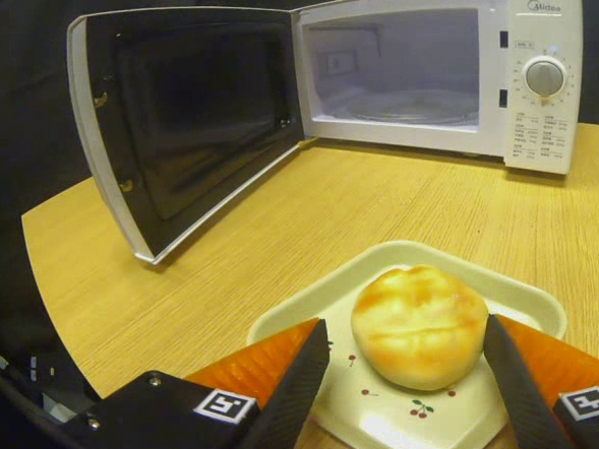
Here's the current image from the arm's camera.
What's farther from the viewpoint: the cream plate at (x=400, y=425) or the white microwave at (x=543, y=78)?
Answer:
The white microwave
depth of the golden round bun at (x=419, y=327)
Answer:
Roughly 13.8 centimetres
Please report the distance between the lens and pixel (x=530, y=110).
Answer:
Roughly 25.8 centimetres
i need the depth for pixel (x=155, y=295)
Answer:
Roughly 27.0 centimetres
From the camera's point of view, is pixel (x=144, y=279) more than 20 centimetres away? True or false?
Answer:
True
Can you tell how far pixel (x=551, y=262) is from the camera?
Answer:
Roughly 19.8 centimetres
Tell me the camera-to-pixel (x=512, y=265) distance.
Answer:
Roughly 21.0 centimetres
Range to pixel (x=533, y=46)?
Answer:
Roughly 21.4 centimetres
